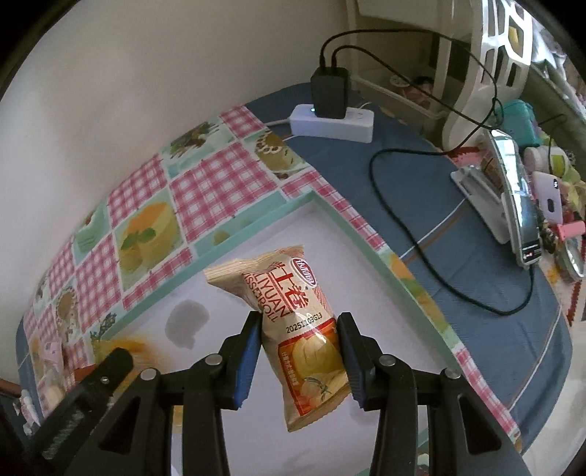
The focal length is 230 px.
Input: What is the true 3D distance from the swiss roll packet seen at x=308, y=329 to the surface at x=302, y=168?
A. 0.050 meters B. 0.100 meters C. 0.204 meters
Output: C
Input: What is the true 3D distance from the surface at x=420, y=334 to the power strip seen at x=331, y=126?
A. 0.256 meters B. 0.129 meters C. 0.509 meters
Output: A
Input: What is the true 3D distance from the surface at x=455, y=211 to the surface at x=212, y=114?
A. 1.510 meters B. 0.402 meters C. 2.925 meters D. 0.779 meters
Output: B
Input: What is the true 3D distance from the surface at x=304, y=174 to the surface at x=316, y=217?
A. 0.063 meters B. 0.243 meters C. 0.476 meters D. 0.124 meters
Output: A
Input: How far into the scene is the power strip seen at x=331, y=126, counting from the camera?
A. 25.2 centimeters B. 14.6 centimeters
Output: A
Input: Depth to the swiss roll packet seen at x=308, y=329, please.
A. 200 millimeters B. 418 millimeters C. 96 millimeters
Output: C
